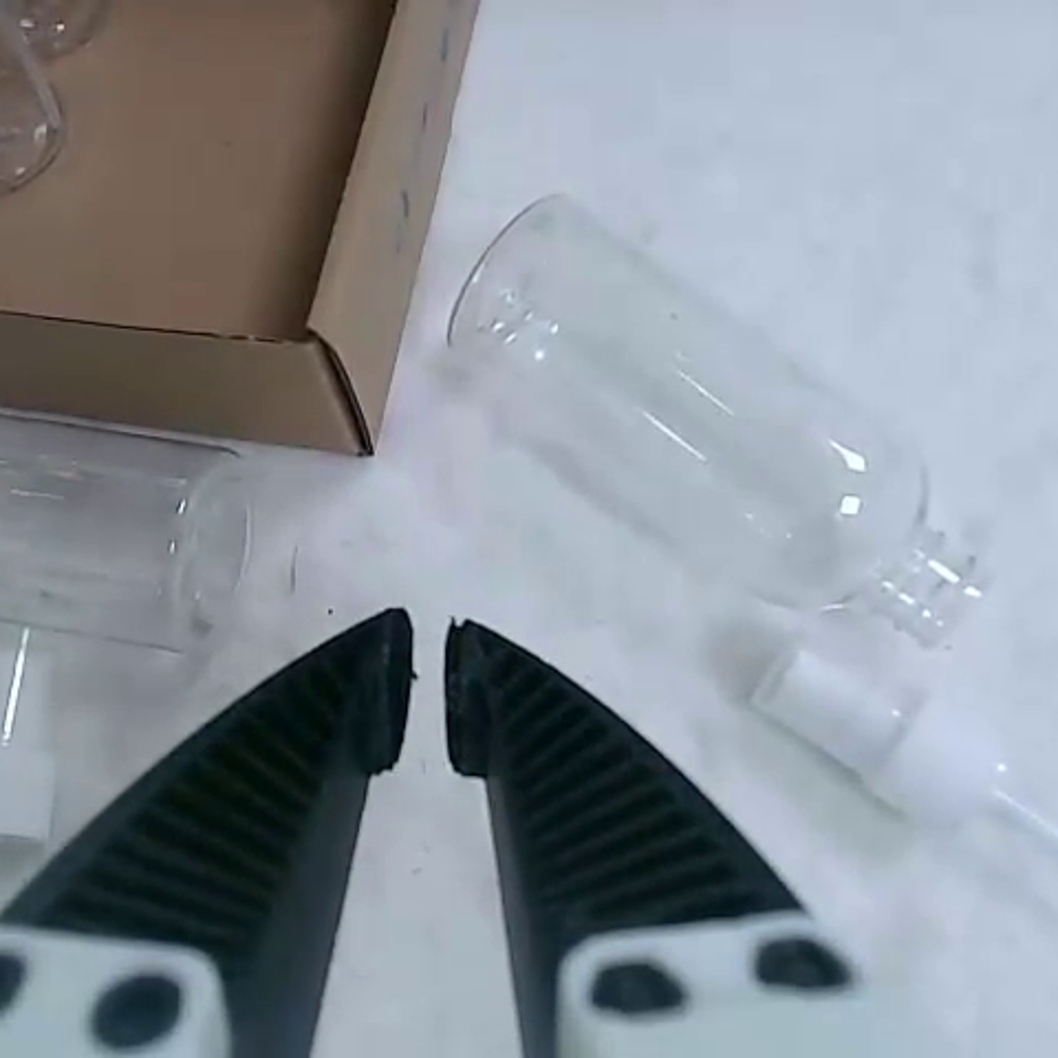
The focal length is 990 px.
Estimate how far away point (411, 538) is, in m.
0.217
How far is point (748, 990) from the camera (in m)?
0.074
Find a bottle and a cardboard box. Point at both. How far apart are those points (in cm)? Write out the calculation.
Bottle: pixel (644, 395), depth ≈ 22.4 cm
Cardboard box: pixel (203, 270), depth ≈ 24.4 cm
Gap in the image plane ≈ 11.0 cm
Depth gap = 24.4 − 22.4 = 2.0 cm
Distance = √(gap in the image plane² + depth gap²) = √(11.0² + 2.0²) = 11.2 cm
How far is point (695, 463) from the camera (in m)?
0.217
